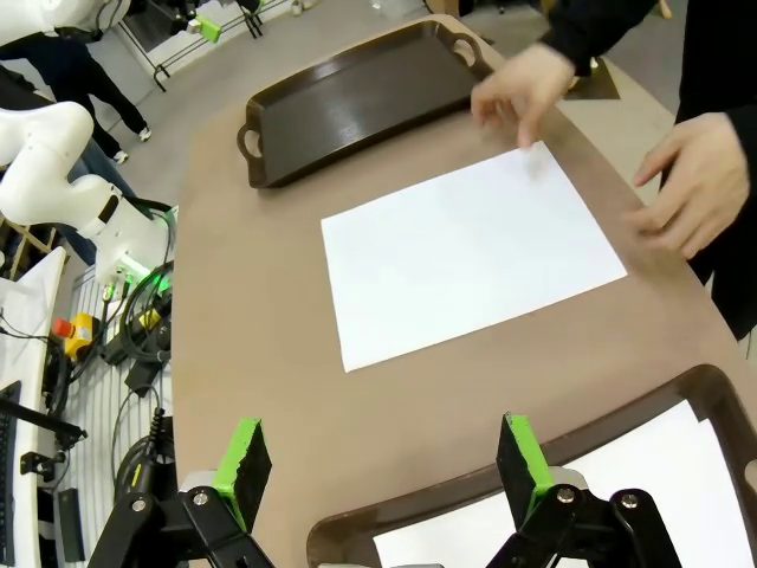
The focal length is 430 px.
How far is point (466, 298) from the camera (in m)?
0.421
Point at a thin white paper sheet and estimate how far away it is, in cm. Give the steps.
Location: (495, 239)
Endpoints: (332, 296), (587, 208)
Size in the image = √((587 - 332)² + (296 - 208)²) = 270 px
Physical size ≈ 30.0 cm
Depth = focal length × physical size / size in the image = 430 × 30.0 / 270 = 47.8 cm
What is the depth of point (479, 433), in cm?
35.3
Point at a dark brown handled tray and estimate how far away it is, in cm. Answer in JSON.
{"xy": [414, 76], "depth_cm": 63.6}
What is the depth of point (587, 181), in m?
0.442
